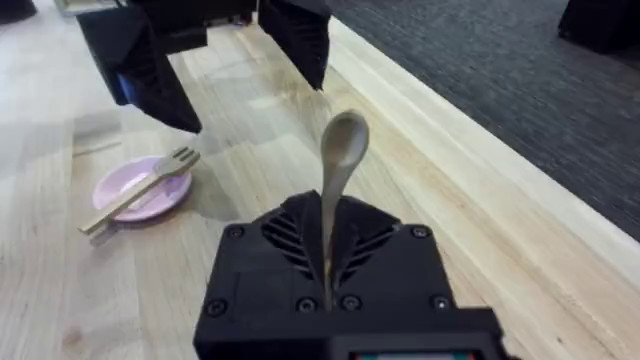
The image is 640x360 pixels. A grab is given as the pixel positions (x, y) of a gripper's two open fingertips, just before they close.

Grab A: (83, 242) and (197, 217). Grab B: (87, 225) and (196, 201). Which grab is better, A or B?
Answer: B

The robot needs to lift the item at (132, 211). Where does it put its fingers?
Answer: [[89, 202], [198, 181]]

